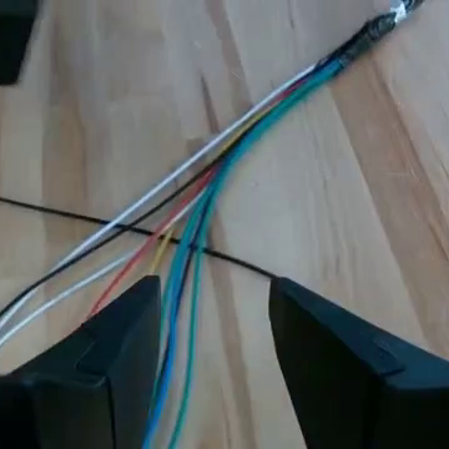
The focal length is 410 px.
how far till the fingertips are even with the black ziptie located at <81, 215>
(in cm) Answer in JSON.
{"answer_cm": 12.0}
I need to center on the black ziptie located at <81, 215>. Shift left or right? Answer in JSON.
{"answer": "left"}
